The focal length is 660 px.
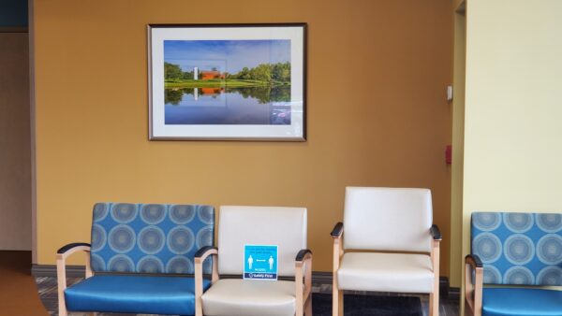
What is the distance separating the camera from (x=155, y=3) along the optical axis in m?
5.60

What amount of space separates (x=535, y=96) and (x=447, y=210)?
1.47 metres

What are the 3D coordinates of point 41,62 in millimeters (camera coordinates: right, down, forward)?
(-2087, -837, 5762)

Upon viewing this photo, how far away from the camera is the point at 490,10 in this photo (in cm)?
417

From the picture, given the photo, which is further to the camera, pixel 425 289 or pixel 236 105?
pixel 236 105

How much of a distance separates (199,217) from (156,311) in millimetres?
669

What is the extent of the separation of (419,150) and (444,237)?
0.74 m

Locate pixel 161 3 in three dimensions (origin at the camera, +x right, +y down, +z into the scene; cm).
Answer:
(-101, -131, 559)

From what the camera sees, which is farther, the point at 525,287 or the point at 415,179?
the point at 415,179

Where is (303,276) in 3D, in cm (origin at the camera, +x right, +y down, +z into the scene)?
(13, 69, 383)

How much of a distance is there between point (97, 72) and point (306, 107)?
183cm

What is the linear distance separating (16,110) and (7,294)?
241 centimetres

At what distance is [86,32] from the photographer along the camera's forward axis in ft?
18.7

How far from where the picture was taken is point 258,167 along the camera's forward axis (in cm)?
558

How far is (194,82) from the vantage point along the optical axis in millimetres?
5578

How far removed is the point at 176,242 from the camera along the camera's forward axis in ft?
13.6

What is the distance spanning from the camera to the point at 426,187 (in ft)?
17.8

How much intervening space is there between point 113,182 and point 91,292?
2046 millimetres

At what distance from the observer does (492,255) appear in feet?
13.2

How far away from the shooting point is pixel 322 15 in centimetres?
544

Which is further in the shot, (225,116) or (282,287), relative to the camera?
(225,116)
